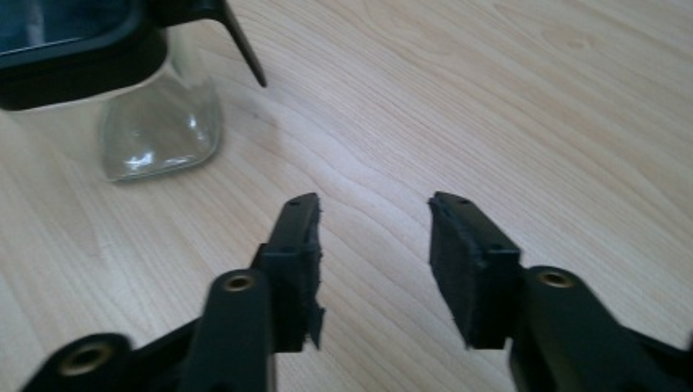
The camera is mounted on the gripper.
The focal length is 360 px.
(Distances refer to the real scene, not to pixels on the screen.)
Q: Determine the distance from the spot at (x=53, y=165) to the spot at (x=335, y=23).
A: 0.199 meters
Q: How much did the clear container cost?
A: The photo can't tell us what it cost.
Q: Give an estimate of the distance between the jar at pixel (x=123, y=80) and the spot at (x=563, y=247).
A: 0.208 meters
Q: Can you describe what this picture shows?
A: An open two-fingered black gripper is over a light wood-grain surface, with a clear container that has a black top and a black handle-like part at the upper left.
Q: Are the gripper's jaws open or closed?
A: Open
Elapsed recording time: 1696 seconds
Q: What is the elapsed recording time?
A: 1696 seconds
